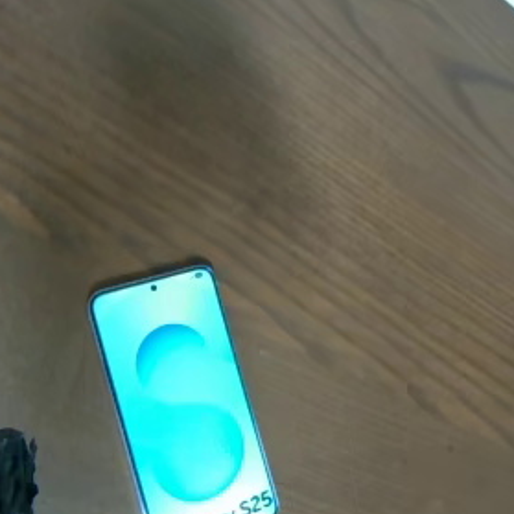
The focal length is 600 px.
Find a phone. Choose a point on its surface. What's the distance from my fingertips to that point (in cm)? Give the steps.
Where the fingertips would meet: at (288, 467), depth ~ 9.5 cm
Phone: at (155, 315), depth ~ 31.5 cm
Forward = object depth - fingertip depth = 31.5 - 9.5 = 22.0 cm
Right of the fingertips ~ -7.2 cm
Down from the fingertips ~ -0.2 cm
Distance = sqrt(forward**2 + right**2 + down**2) = sqrt(22.0**2 + (-7.2)**2 + (-0.2)**2) = 23.1 cm
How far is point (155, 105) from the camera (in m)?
0.343
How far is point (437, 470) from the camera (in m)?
0.396
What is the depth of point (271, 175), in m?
0.372
